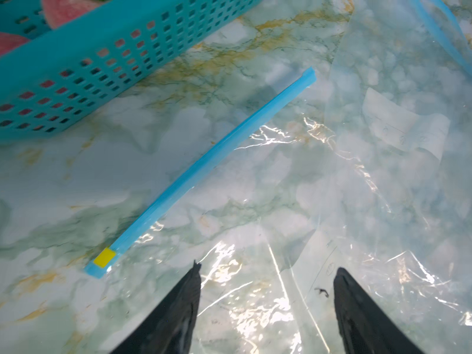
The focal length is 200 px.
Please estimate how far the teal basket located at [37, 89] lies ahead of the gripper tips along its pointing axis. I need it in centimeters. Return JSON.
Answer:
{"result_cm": 5.2}
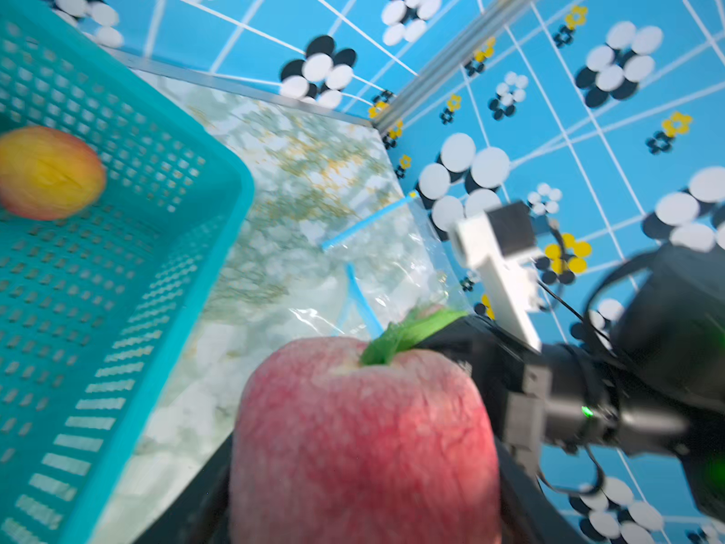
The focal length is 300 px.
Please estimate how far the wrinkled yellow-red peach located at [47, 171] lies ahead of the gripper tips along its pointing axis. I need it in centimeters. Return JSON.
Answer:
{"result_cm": 17.2}
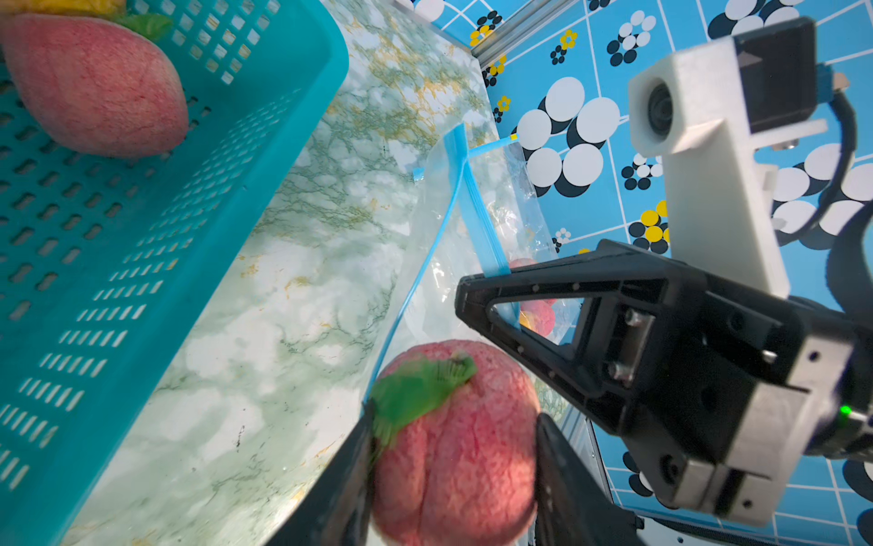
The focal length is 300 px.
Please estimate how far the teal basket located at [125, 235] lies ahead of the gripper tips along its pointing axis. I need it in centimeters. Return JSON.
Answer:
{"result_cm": 11.2}
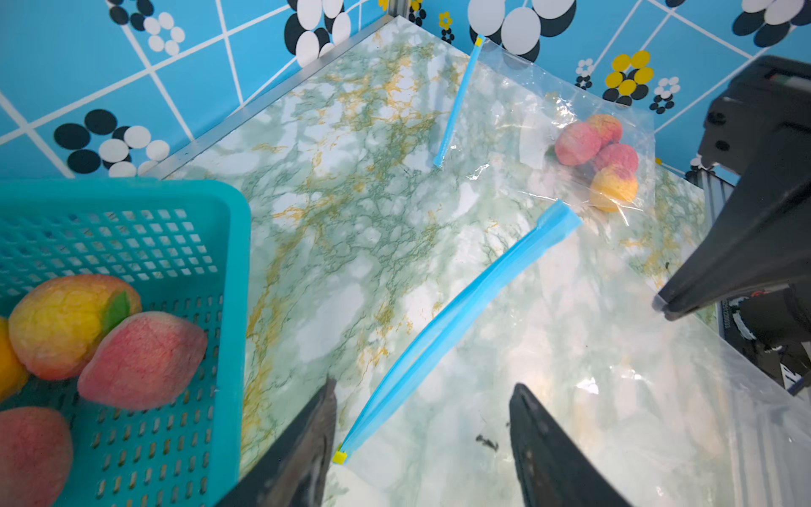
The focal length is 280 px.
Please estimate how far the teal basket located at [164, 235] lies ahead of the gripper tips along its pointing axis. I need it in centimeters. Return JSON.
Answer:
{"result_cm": 15.3}
